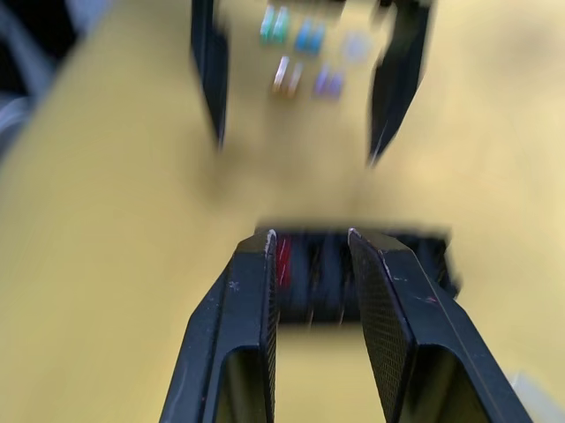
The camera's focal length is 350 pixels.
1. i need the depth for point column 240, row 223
0.188 meters.
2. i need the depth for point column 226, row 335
0.059 meters.
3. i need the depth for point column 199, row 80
0.147 meters.
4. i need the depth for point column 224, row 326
0.060 meters.
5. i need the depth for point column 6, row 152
0.181 meters.
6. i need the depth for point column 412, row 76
0.147 meters.
